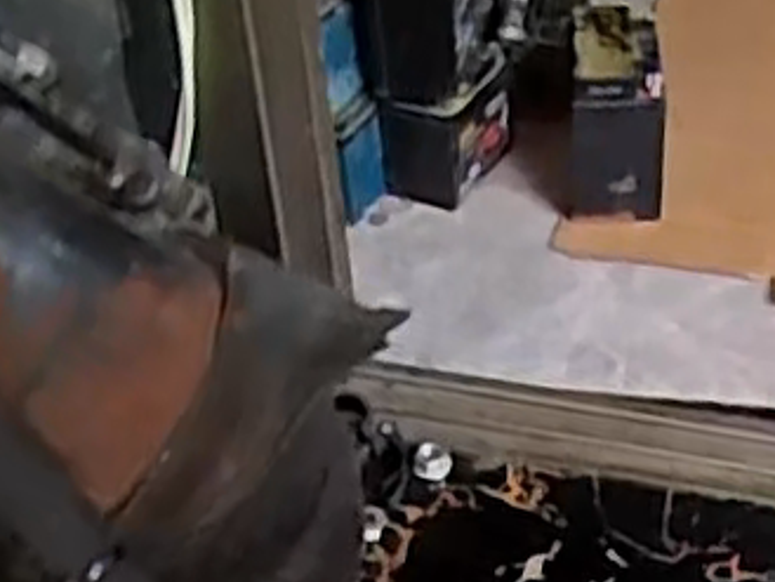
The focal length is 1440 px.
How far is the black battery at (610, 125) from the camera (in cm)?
119.5
